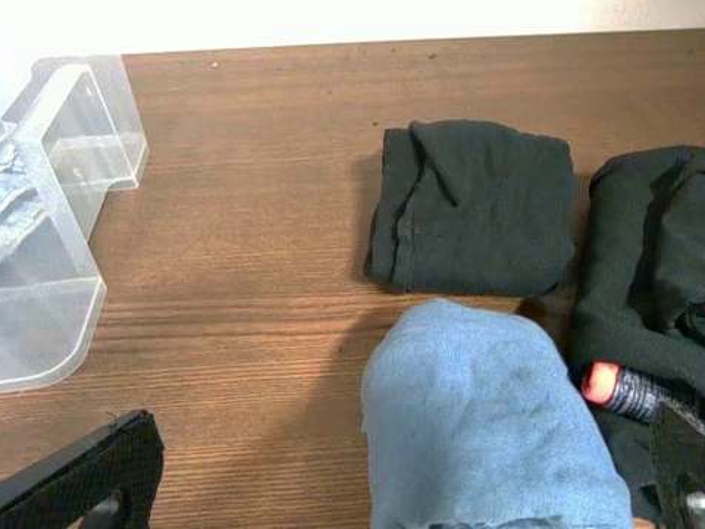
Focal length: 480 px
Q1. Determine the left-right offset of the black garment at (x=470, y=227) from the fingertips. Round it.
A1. 5 cm to the right

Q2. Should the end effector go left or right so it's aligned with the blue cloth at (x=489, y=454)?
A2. right

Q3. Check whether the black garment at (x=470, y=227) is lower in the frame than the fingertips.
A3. nope

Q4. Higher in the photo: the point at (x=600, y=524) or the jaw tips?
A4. the jaw tips

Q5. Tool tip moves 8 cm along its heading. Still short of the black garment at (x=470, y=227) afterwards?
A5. yep

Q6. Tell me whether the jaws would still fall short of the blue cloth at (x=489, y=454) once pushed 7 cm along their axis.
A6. nope

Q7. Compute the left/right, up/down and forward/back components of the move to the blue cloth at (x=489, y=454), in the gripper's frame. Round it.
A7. 3 cm to the right, 5 cm down, 4 cm forward

